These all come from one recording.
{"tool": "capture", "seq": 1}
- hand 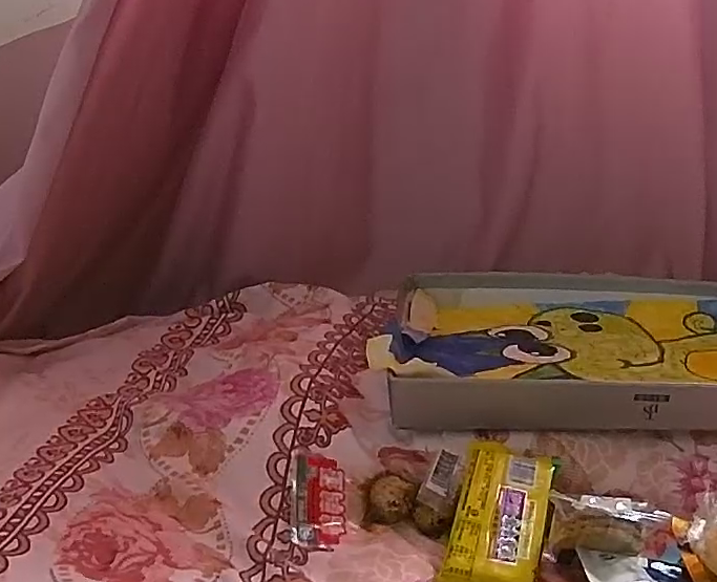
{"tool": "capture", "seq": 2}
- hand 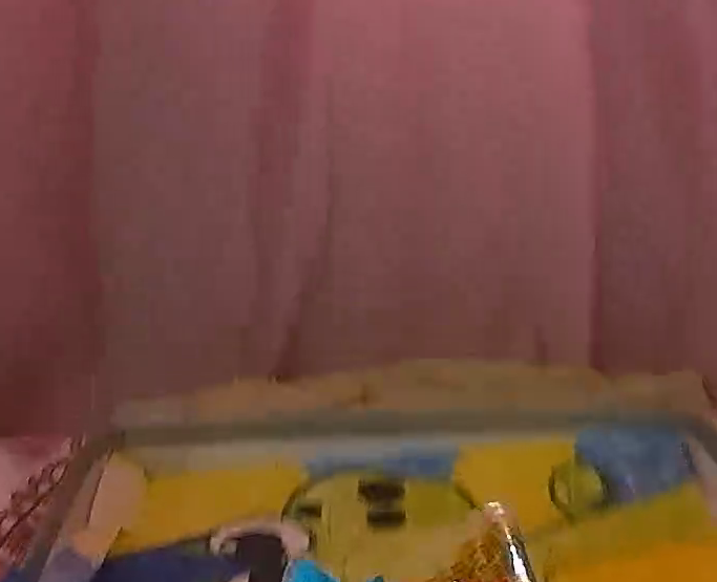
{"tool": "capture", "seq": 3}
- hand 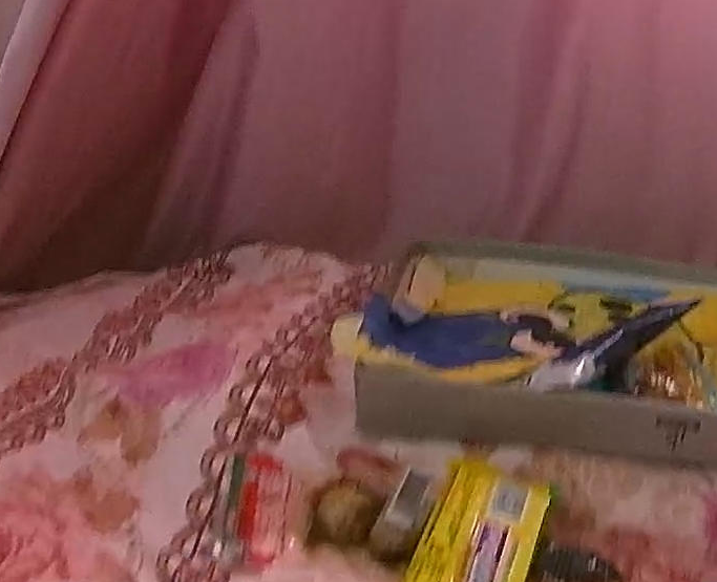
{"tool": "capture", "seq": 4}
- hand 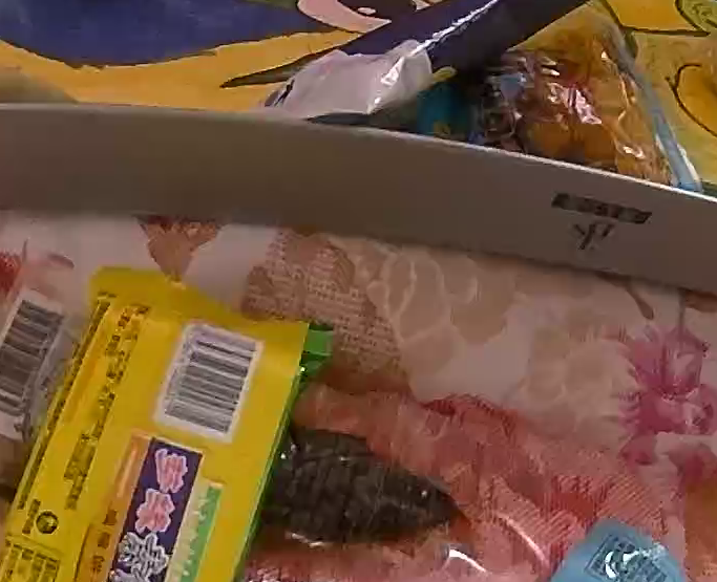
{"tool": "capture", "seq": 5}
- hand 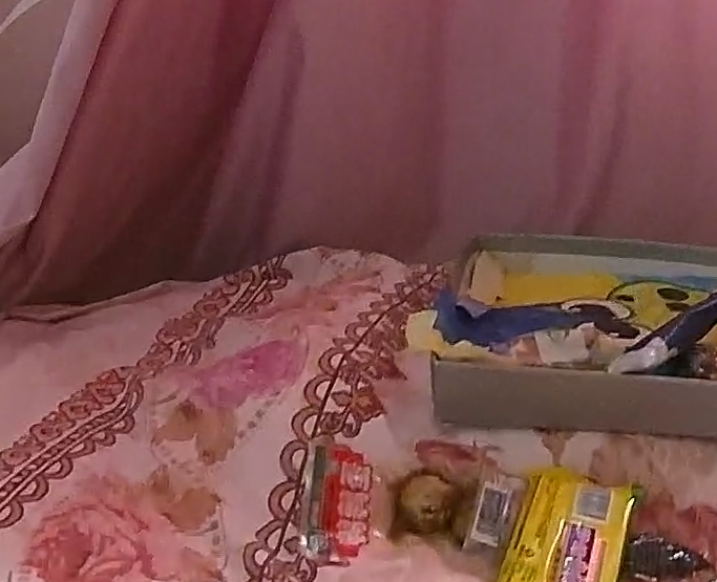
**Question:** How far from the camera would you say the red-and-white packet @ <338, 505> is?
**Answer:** Roughly 37.7 centimeters

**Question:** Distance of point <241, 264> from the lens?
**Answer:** Roughly 80.9 centimeters

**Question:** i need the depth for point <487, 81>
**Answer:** Roughly 78.2 centimeters

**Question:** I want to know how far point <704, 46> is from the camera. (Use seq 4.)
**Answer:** Roughly 32.5 centimeters

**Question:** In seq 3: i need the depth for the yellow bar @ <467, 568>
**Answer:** Roughly 32.2 centimeters

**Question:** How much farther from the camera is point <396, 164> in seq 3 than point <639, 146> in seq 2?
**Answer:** 23.1 centimeters

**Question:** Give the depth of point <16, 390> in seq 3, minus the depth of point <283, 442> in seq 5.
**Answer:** 8.1 centimeters

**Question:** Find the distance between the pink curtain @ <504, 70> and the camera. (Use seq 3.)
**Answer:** Roughly 76.7 centimeters

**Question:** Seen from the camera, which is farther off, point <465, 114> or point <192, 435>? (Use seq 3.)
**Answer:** Point <465, 114>

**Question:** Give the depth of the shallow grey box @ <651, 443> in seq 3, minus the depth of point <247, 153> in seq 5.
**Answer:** -38.5 centimeters

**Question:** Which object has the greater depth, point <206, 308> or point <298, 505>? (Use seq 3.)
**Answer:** Point <206, 308>

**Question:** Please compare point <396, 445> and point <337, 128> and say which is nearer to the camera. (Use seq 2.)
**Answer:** Point <396, 445>

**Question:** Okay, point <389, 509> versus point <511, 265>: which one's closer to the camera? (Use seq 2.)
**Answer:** Point <389, 509>

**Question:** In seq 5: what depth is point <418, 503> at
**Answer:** Roughly 37.4 centimeters

